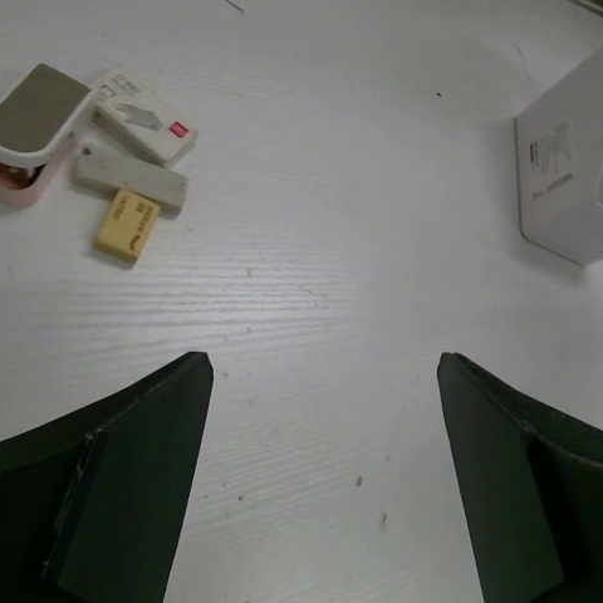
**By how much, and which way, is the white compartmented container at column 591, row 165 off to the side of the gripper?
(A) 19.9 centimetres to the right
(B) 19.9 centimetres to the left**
A

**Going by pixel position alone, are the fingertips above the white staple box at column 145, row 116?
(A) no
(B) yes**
A

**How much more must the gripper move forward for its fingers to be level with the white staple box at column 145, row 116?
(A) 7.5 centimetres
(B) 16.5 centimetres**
B

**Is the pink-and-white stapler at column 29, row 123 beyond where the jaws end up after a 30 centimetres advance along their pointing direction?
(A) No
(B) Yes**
A

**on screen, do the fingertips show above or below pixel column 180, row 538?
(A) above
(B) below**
A

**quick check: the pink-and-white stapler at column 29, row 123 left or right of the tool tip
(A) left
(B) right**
A

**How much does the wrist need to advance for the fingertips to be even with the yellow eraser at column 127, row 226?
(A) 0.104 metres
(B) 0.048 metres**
A

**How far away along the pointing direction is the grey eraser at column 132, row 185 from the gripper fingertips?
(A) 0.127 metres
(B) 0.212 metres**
A

